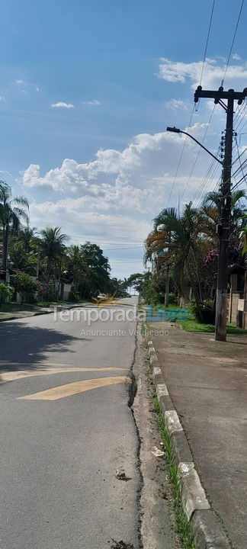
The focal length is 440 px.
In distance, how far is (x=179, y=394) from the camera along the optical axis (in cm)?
738

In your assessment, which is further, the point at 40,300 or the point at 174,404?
the point at 40,300

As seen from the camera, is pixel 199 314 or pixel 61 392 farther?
pixel 199 314

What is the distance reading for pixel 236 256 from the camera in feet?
72.0

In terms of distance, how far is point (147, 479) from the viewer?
4.41m

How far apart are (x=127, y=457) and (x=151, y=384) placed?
4346 millimetres

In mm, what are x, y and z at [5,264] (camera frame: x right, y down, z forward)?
(-9309, -813, 34656)

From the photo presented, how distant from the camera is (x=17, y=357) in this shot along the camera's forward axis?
10.7 m

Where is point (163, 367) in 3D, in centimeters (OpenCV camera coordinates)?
(93, 214, 1015)

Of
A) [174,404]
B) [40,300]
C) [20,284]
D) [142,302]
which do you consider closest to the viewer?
[174,404]

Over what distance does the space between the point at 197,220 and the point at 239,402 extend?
1523cm

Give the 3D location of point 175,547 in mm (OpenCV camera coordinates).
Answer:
(384, 2002, 3221)

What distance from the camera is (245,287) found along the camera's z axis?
1961 centimetres

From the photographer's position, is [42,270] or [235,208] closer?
[235,208]

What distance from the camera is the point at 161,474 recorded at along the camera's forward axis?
15.0ft

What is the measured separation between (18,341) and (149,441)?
8773 mm

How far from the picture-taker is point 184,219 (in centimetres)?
2067

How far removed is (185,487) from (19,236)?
53620 mm

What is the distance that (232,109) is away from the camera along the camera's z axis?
52.8 feet

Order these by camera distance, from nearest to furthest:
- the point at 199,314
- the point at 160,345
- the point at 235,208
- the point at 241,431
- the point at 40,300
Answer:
the point at 241,431, the point at 160,345, the point at 199,314, the point at 235,208, the point at 40,300

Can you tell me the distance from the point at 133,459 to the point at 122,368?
17.6 feet

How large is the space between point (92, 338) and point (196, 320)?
27.1ft

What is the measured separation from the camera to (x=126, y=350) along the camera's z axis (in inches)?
535
